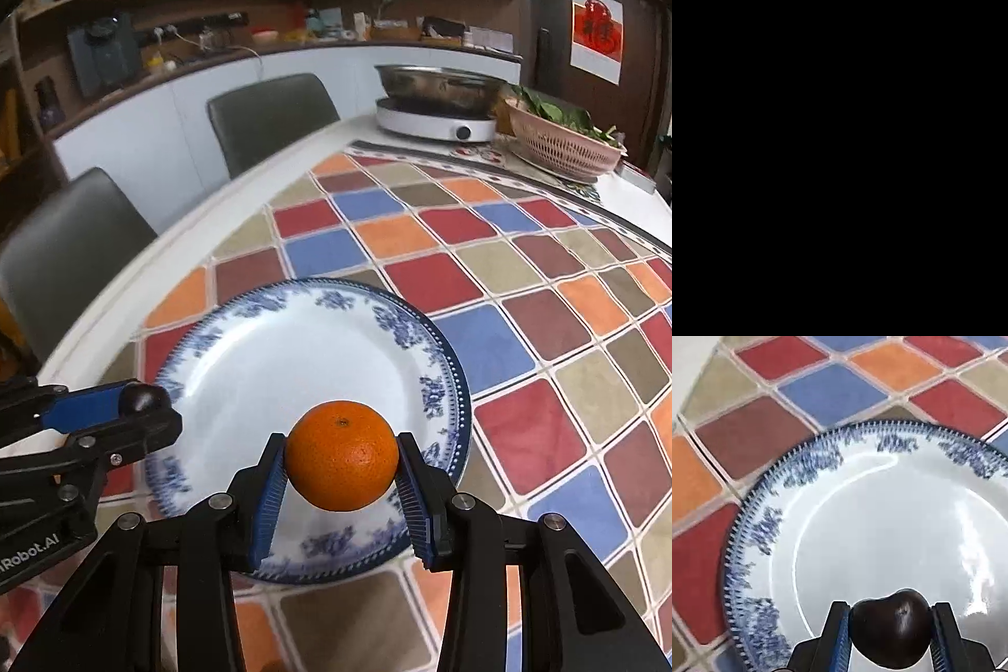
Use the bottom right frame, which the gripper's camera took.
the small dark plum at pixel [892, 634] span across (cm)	2.7
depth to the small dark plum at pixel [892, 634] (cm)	10.5
